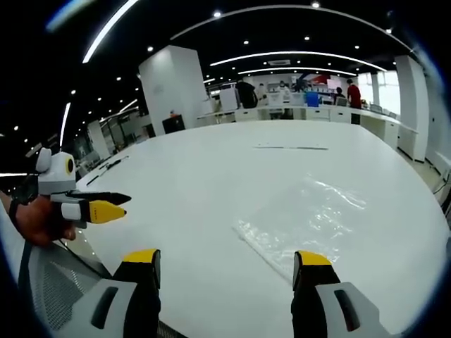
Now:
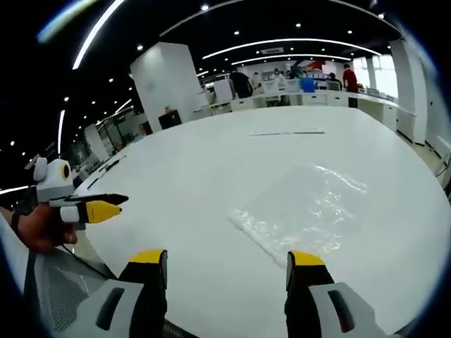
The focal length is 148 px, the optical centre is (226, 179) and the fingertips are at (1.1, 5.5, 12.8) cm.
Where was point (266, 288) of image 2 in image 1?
[267, 296]
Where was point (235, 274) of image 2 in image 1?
[237, 282]
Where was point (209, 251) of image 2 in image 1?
[210, 259]
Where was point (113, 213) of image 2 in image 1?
[116, 215]
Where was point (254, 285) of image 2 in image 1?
[256, 294]
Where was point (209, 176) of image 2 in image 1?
[212, 184]
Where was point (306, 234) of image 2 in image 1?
[306, 247]
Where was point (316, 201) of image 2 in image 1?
[316, 215]
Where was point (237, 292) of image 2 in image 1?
[238, 300]
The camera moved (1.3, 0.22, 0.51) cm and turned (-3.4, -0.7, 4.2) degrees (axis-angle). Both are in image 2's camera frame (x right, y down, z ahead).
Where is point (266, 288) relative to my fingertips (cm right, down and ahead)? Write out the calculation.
In image 1: (267, 296)
Lens distortion: too large to triangulate
Depth by eye ≈ 13.3 cm
Right of the camera ≈ 4.6 cm
Down from the camera ≈ 12.6 cm
Offset = (right, down, depth) − fingertips = (4.6, 12.6, 13.3) − (1.1, 5.5, 12.8) = (3.5, 7.1, 0.5) cm
Between the fingers? no
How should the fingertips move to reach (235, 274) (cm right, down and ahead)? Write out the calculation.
In image 1: (237, 282)
Lens distortion: too large to triangulate
Depth by eye ≈ 15.9 cm
Right of the camera ≈ 1.2 cm
Down from the camera ≈ 11.9 cm
Offset = (right, down, depth) − fingertips = (1.2, 11.9, 15.9) − (1.1, 5.5, 12.8) = (0.1, 6.4, 3.1) cm
Between the fingers? no
